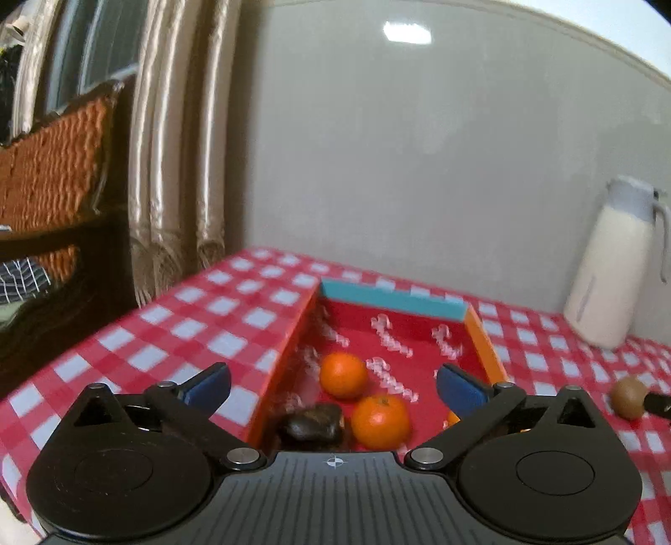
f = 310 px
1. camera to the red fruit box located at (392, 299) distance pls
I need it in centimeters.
32.2 centimeters.
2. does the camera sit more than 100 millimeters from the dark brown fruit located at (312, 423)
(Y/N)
Y
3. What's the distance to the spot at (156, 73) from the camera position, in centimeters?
39.8 centimeters or so.
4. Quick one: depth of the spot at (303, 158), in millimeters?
Maybe 535 millimeters.
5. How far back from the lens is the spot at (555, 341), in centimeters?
Maybe 36.2 centimeters.
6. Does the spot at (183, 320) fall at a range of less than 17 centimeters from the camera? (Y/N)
N
